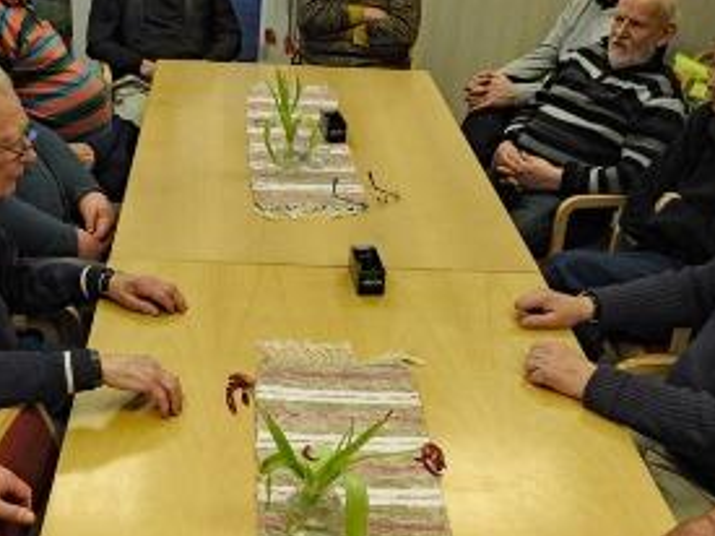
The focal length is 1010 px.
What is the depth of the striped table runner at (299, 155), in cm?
254.5
